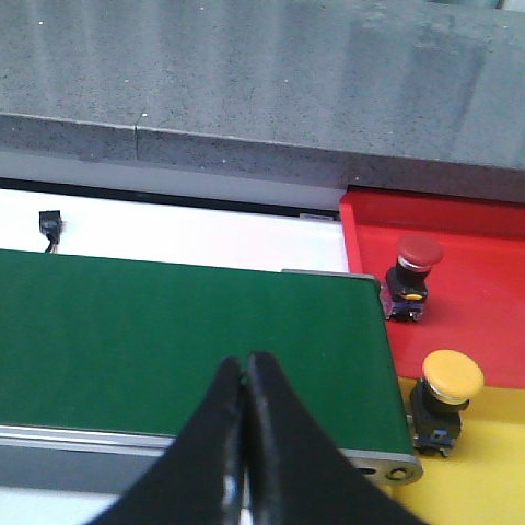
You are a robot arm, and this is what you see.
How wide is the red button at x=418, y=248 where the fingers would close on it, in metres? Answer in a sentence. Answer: From the image, the width of the red button at x=418, y=248 is estimated at 0.036 metres.
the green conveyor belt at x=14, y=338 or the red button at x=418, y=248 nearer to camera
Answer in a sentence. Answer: In this photo, of the green conveyor belt at x=14, y=338 and the red button at x=418, y=248, the one closer to the camera is the green conveyor belt.
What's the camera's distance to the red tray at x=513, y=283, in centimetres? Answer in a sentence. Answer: The red tray at x=513, y=283 has a depth from the camera of 53.7 centimetres.
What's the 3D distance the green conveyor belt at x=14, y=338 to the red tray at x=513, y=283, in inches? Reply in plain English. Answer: Straight-line distance, the green conveyor belt at x=14, y=338 to the red tray at x=513, y=283: 17.9 inches.
